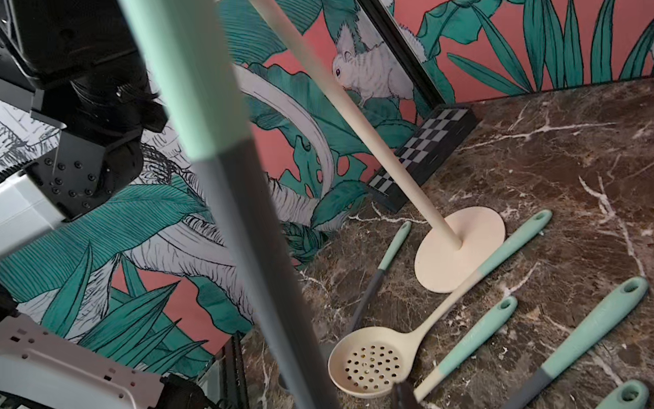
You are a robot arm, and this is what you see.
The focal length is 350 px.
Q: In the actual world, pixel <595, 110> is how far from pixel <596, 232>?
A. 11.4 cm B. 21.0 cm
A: B
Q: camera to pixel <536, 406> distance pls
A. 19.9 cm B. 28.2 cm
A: B
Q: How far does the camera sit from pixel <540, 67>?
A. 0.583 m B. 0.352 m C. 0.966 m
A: A
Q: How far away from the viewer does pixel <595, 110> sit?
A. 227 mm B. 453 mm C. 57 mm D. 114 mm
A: B
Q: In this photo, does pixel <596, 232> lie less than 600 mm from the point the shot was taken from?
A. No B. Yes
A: B
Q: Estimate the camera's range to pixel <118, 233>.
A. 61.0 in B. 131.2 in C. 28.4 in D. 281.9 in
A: C
